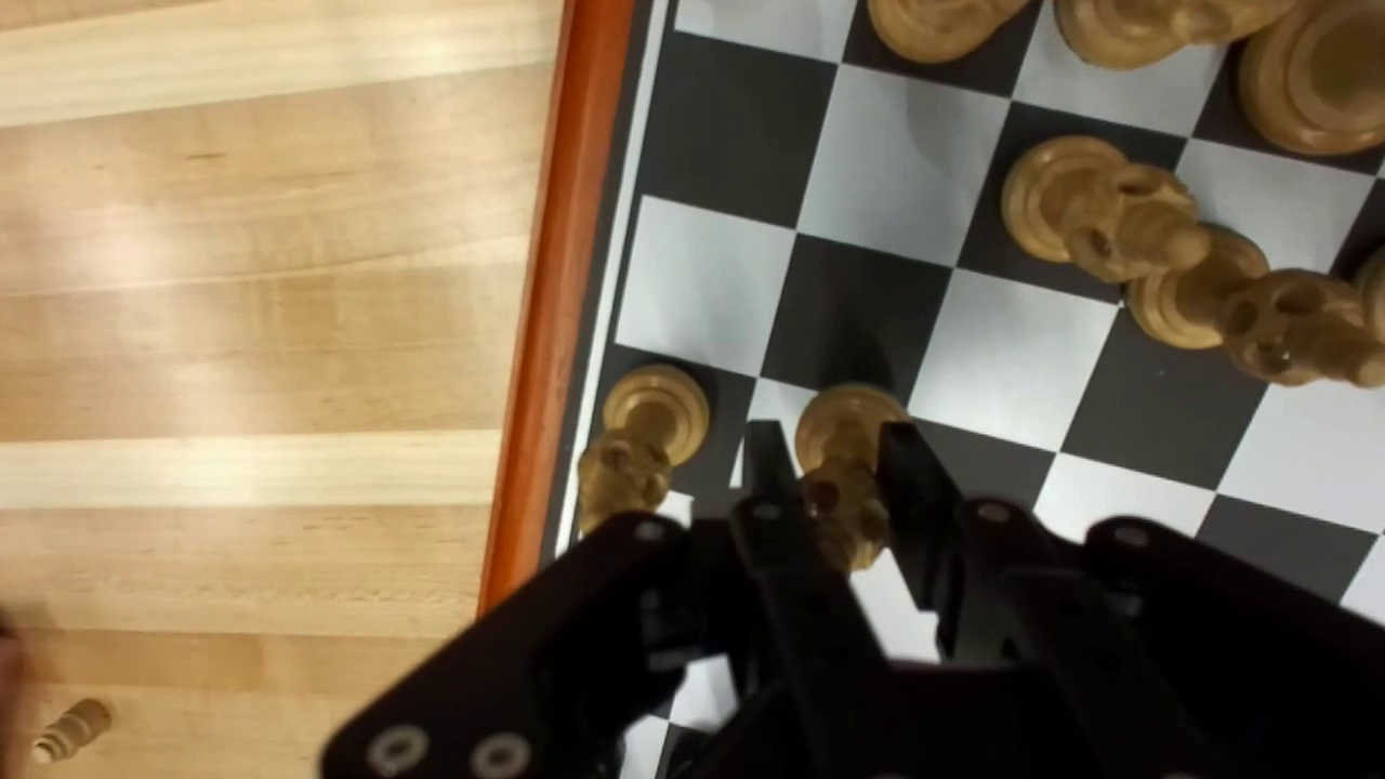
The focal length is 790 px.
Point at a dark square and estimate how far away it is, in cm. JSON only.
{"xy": [738, 104], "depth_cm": 19.4}
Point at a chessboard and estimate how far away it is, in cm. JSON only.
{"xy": [809, 266], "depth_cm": 20.4}
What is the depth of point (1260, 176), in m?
0.180
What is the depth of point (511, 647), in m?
0.094
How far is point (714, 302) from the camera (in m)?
0.211
